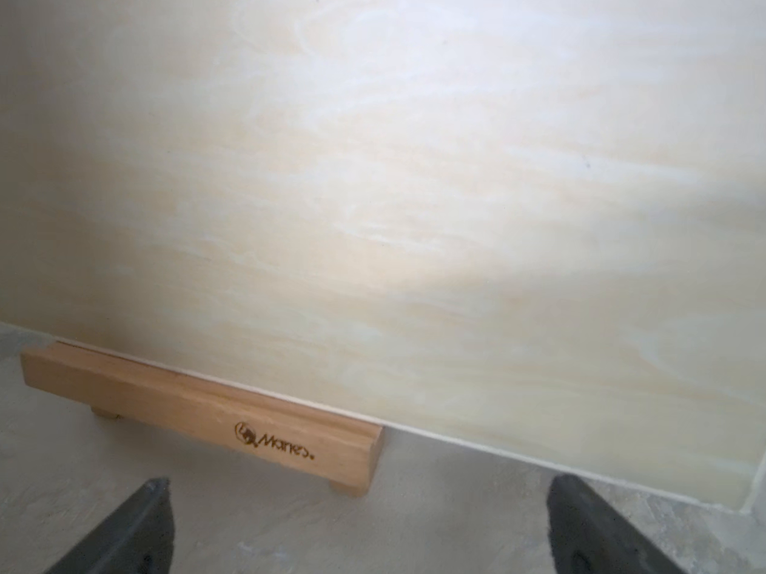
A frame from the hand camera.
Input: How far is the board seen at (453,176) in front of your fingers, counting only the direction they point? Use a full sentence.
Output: The forward distance from the fingertips along the gripper's pointing direction to the board seen at (453,176) is 79 millimetres.
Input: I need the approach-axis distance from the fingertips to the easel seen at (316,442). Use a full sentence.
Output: Only counting the approach direction, the easel seen at (316,442) is forward of the fingertip plane by 60 millimetres.
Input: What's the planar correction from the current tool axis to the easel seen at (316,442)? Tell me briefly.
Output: Go 20 millimetres left and 47 millimetres down.
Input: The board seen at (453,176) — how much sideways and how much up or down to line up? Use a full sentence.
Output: Centering the claw on the board seen at (453,176) means moving it 31 millimetres right and 52 millimetres up.
